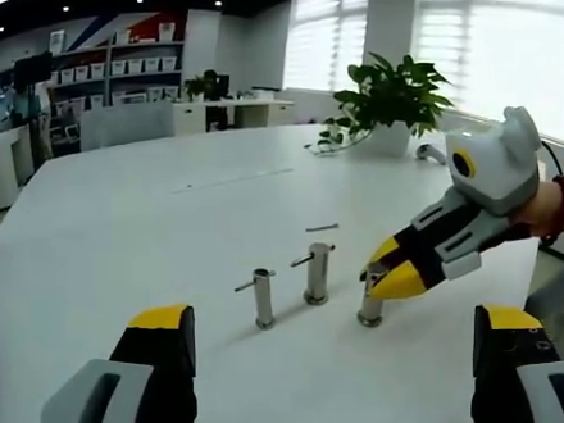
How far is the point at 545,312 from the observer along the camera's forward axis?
0.184 metres

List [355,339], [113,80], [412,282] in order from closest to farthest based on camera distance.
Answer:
[412,282] → [355,339] → [113,80]

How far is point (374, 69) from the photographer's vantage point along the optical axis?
0.784 meters

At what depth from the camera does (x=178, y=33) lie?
171.99 inches

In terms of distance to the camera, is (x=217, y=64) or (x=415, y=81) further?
(x=217, y=64)

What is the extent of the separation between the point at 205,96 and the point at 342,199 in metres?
3.423

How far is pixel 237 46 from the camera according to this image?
502.0cm

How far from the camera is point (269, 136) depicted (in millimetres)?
1077

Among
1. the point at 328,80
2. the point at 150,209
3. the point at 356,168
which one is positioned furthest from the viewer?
the point at 328,80

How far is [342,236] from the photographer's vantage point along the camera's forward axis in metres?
0.389

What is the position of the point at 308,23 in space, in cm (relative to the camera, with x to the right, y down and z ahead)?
(29.3, -292.2, 350.0)

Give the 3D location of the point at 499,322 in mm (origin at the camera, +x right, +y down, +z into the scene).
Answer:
(79, 45, 72)

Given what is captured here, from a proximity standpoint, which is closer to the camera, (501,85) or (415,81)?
(415,81)

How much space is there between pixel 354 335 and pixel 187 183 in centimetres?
46.7

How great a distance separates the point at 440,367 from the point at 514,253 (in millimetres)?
289

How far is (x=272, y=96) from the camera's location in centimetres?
386.5

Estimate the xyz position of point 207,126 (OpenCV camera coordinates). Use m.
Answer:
(-1.208, -1.293, 3.990)

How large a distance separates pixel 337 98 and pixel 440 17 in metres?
2.233

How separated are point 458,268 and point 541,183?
112 mm

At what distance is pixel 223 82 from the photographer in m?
3.634

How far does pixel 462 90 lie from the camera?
1893 millimetres

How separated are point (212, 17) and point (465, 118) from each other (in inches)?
205.87

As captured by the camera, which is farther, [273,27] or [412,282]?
[273,27]
